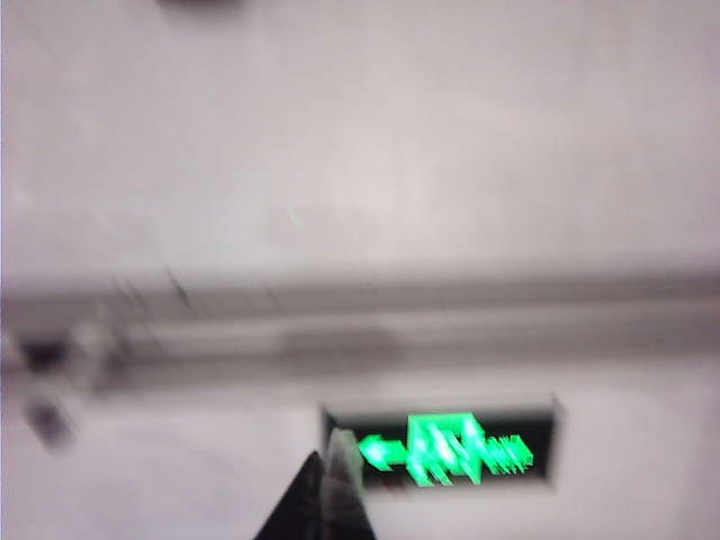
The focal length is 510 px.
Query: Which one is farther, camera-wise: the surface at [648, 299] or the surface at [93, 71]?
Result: the surface at [648, 299]
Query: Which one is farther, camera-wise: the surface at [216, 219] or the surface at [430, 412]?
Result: the surface at [430, 412]
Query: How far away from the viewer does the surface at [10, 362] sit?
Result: 0.362 meters
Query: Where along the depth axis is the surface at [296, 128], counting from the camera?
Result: 0.329 meters
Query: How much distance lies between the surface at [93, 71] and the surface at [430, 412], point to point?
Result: 0.333 meters
